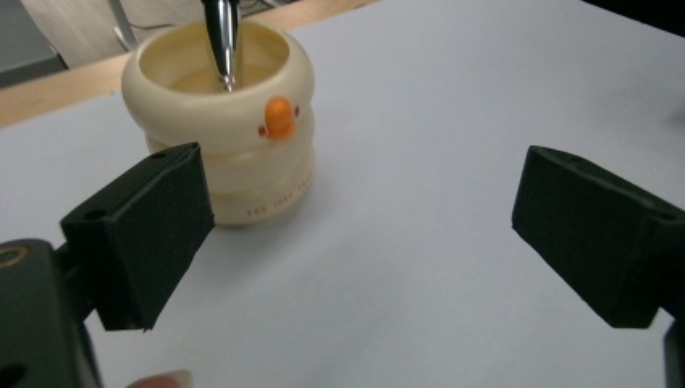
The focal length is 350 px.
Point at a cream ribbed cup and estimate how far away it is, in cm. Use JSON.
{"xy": [223, 122], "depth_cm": 16.9}
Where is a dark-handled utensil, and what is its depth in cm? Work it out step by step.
Position in the image: (223, 37)
Edges: (211, 46), (238, 43)
Size in the image = √((238 − 211)² + (46 − 43)²) = 27 px
Real size ≈ 1.5 cm
Depth = focal length × real size / size in the image = 350 × 1.5 / 27 = 19.4 cm
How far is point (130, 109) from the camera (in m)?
0.180
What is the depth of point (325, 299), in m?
0.207
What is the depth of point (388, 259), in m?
0.226
